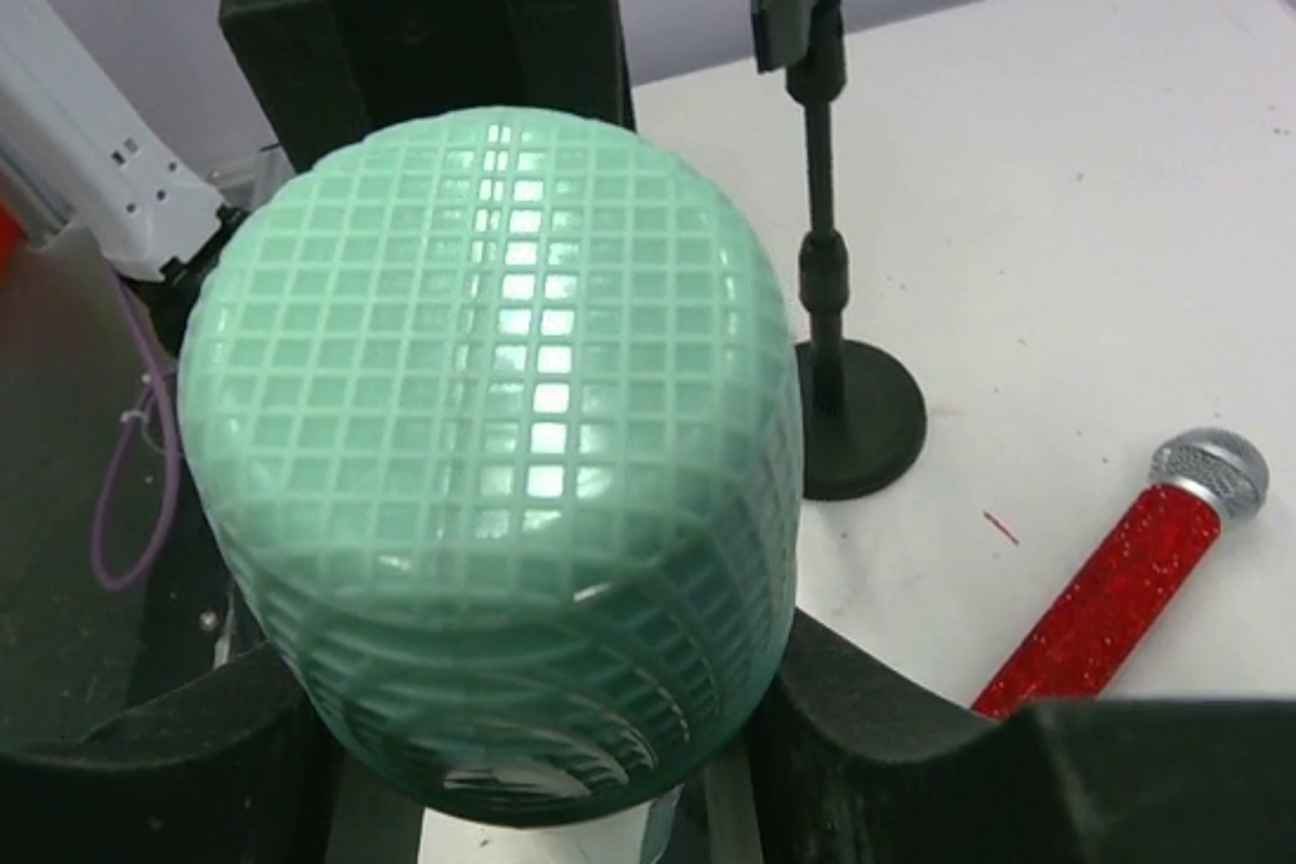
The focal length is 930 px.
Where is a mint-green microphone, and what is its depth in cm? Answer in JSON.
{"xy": [492, 395], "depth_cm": 5.9}
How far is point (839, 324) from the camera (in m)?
0.480
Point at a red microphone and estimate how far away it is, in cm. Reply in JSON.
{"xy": [1209, 478], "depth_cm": 44.0}
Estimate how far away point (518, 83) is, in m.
0.191
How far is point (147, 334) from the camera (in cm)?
72.0
